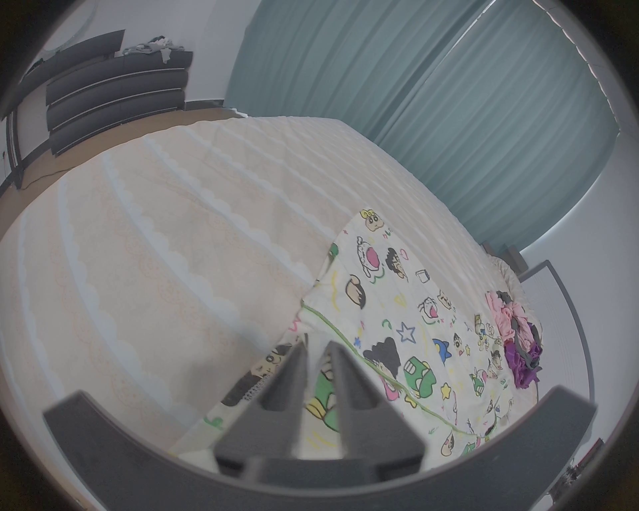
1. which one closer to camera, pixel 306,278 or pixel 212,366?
pixel 212,366
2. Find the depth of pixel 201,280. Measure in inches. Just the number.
5
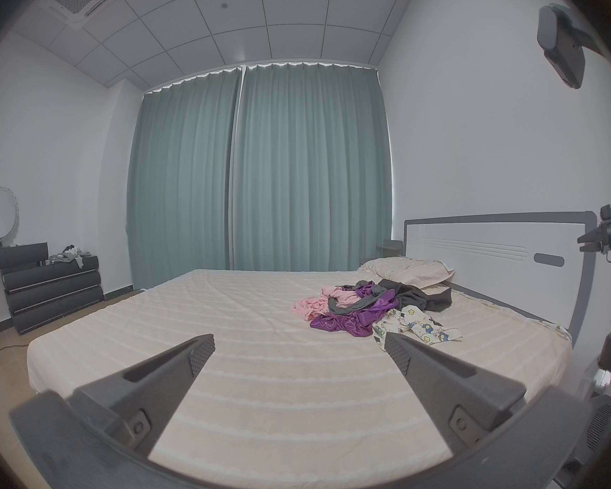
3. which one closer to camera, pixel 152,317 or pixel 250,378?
pixel 250,378
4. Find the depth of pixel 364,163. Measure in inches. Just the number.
72
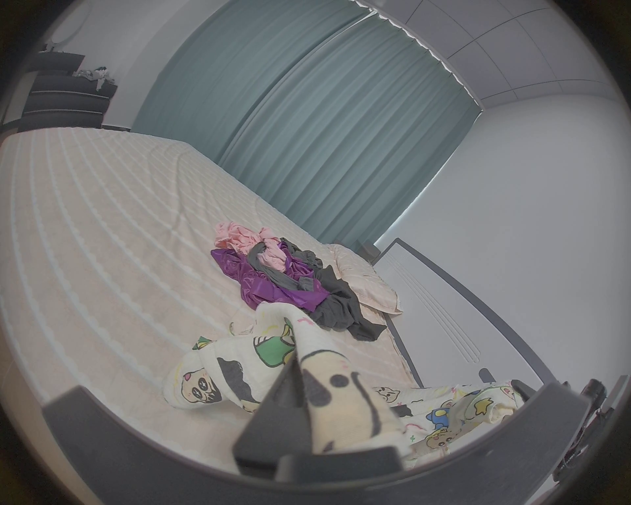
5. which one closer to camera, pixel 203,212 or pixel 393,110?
pixel 203,212
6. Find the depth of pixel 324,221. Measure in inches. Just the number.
66
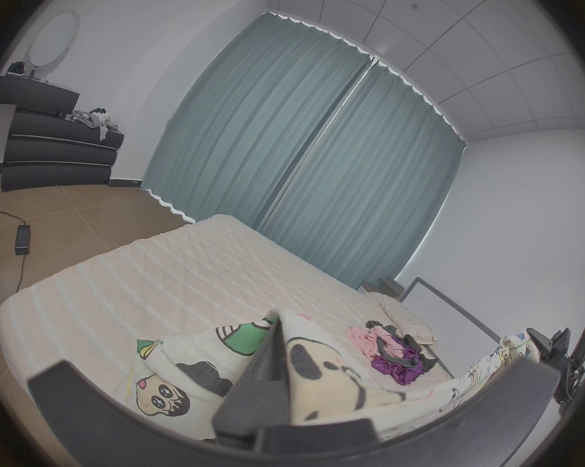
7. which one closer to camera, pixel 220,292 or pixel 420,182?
pixel 220,292
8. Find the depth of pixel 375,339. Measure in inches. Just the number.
28
